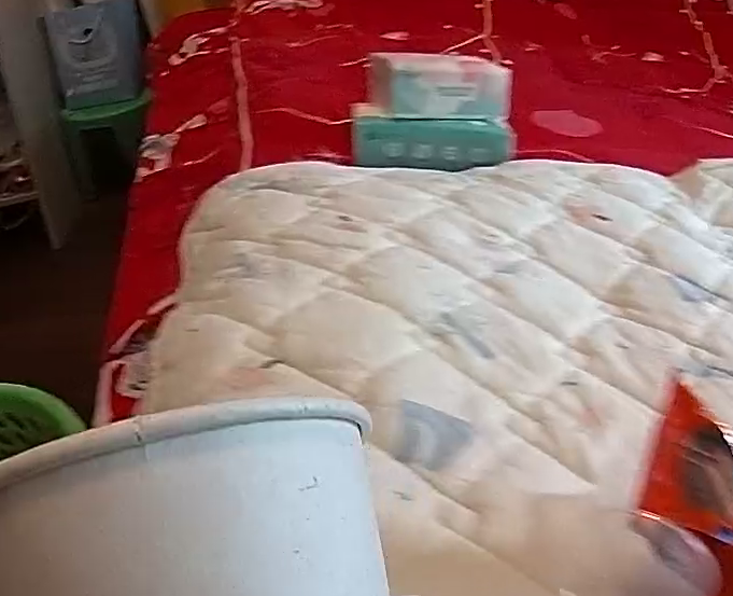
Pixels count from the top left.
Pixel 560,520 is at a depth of 28.0cm.
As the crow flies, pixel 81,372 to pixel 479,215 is 92.8cm.
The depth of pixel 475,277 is 45.0cm.
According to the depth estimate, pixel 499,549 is 26.2cm from the camera.
